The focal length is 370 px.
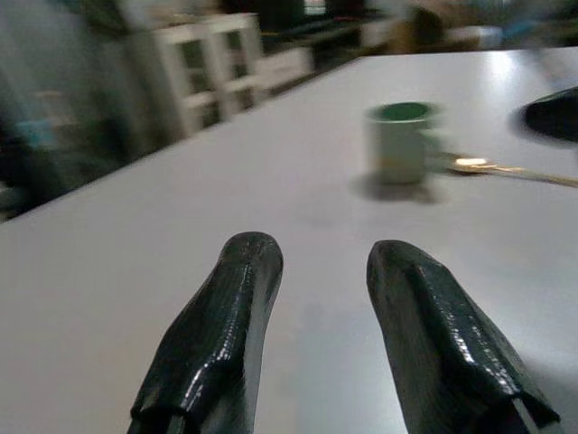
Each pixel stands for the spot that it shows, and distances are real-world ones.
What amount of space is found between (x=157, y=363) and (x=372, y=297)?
0.067 metres

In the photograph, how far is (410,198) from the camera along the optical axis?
1.306ft

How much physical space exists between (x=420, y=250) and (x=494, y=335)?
28 millimetres

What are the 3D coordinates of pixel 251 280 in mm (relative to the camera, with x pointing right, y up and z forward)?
(-8, -13, 74)

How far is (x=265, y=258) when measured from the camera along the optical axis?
0.090 metres

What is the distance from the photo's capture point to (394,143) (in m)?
0.433

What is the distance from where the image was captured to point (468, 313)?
64 mm

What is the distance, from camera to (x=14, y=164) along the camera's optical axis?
886 mm

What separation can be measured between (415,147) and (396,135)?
0.027 meters

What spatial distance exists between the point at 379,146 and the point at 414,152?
4.2cm

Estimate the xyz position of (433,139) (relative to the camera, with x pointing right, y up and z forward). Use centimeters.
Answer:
(15.9, 8.8, 41.0)

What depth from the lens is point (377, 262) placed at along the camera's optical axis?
0.102 meters

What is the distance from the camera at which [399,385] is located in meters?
0.078

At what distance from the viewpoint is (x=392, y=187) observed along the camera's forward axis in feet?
1.381

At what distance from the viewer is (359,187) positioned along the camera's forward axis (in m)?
0.433

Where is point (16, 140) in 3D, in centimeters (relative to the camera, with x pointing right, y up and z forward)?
(-69.2, 19.3, 90.0)

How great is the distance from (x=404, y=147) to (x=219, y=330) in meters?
0.408
